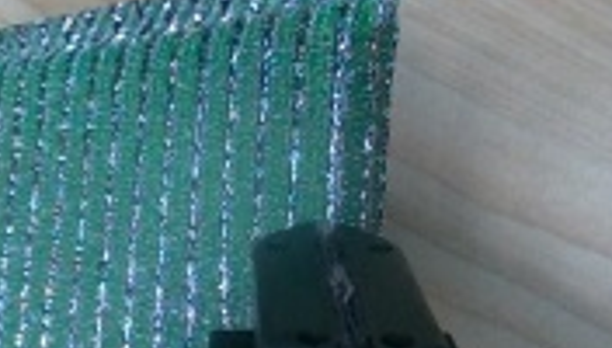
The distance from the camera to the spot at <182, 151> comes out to 137 mm.
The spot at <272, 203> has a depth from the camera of 128 mm.
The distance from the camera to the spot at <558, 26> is 169 mm.
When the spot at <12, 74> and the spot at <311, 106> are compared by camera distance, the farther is the spot at <12, 74>.
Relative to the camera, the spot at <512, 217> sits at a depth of 158 mm.
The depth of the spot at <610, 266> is 156 mm.
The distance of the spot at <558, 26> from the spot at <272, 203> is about 80 mm.
